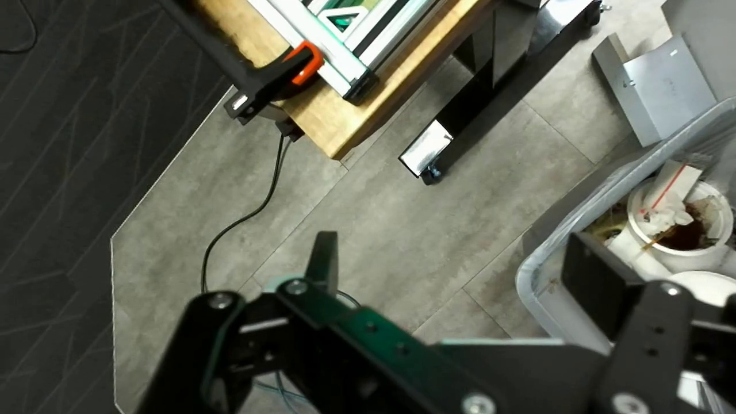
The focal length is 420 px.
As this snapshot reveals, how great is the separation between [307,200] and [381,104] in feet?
2.80

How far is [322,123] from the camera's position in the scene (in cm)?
44.3

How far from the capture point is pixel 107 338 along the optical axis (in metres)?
1.49

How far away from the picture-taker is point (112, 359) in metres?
1.49

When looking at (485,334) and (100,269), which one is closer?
(485,334)

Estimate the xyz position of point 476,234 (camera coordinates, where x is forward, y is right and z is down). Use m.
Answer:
(1.129, 0.281, 0.070)

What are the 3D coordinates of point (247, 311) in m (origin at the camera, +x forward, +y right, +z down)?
(0.111, -0.032, 0.027)

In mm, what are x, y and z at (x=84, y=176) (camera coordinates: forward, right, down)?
(1193, -812, -91)

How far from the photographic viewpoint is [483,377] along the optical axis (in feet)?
0.28

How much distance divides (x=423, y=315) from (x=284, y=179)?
56.9cm

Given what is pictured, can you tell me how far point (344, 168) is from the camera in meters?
1.21

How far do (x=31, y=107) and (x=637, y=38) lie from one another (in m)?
1.39

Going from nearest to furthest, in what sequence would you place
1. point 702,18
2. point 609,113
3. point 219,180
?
1. point 702,18
2. point 609,113
3. point 219,180

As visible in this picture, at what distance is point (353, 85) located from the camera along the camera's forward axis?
1.315 feet

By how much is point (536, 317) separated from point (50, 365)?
1820 mm

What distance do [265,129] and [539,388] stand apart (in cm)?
127.4

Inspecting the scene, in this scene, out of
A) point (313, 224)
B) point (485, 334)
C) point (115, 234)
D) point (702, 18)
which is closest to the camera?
point (702, 18)

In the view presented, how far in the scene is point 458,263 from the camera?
3.759 feet

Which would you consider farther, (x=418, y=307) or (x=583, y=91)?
(x=418, y=307)

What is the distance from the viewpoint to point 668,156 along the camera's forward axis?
0.54m

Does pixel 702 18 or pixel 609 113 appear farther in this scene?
pixel 609 113

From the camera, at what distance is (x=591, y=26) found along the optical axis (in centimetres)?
100.9

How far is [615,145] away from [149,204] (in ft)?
4.58
